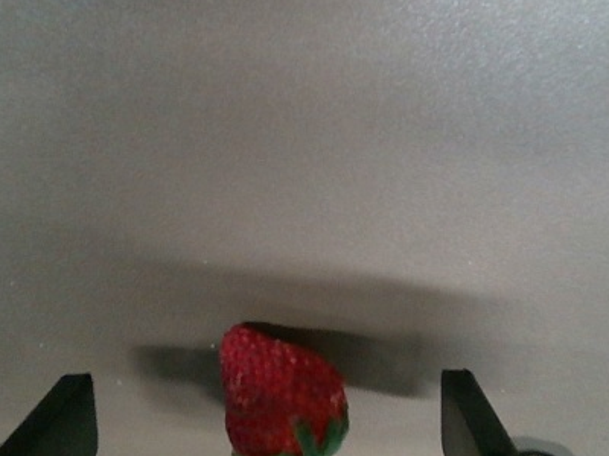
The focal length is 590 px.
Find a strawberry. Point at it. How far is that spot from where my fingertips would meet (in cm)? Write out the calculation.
Where the fingertips would meet: pixel (269, 383), depth ≈ 16.4 cm
Strawberry: pixel (282, 388), depth ≈ 13.4 cm
Forward = object depth - fingertip depth = 13.4 - 16.4 = -3.0 cm
Right of the fingertips ≈ 0.5 cm
Down from the fingertips ≈ -1.0 cm
Distance = sqrt(forward^2 + right^2 + down^2) = sqrt((-3.0)^2 + 0.5^2 + (-1.0)^2) = 3.2 cm
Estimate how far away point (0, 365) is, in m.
0.159
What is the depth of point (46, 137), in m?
0.138
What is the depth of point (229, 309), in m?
0.152
